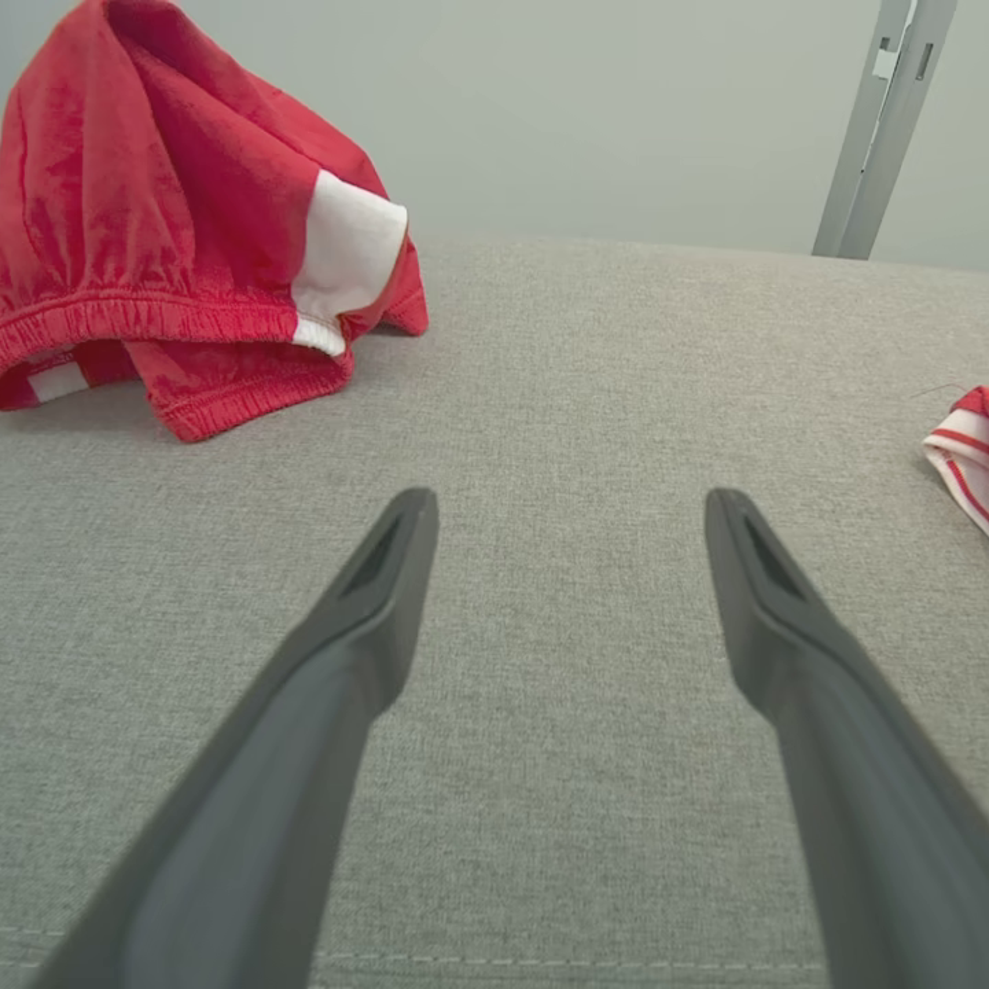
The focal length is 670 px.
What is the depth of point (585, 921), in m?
0.174
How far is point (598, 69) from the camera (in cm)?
69.6
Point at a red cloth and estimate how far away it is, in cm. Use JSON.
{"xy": [192, 256], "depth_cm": 25.6}
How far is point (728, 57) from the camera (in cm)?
68.8
